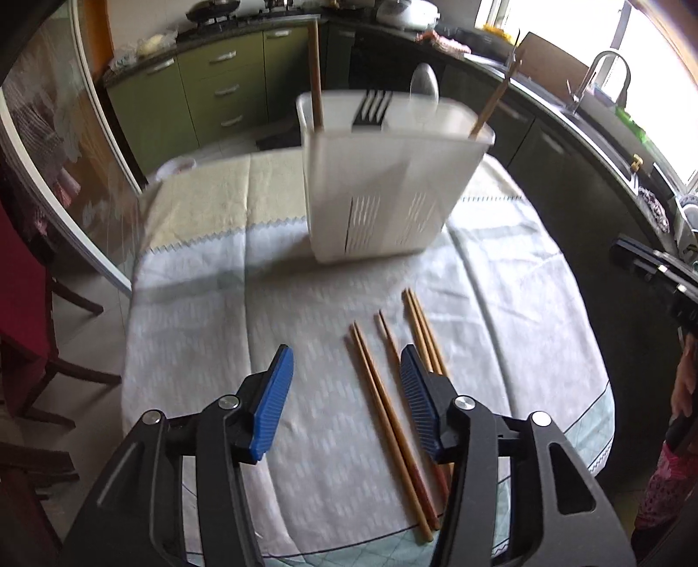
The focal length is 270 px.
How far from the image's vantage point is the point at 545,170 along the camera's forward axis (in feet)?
2.056

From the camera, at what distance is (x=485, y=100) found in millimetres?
669

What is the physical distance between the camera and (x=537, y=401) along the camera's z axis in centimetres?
22.4

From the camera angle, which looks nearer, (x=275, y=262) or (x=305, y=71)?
(x=275, y=262)

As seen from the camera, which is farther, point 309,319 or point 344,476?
point 309,319

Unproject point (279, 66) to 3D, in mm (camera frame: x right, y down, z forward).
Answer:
(-387, -1271, 1129)

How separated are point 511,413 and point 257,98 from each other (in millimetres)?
1776

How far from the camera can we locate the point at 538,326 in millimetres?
267

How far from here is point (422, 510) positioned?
0.173 metres

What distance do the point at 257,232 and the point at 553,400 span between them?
0.403 metres

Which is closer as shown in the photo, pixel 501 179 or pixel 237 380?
pixel 237 380

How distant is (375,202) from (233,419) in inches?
7.13

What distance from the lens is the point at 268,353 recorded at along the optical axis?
0.232 meters

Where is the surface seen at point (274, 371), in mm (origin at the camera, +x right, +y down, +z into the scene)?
(-28, 33, 98)

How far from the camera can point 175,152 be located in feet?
4.060

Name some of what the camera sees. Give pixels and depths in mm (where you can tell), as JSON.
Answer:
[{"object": "clear spoon", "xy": [424, 85]}, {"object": "leaning chopstick", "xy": [493, 103]}, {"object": "black fork", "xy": [372, 109], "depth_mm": 182}, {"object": "loose chopsticks", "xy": [388, 408], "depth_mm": 217}, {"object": "table", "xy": [196, 305], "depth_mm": 246}, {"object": "thick wooden stick", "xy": [315, 83]}]

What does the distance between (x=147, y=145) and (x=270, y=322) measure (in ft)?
5.194

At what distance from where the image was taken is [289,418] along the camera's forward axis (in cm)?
20.8
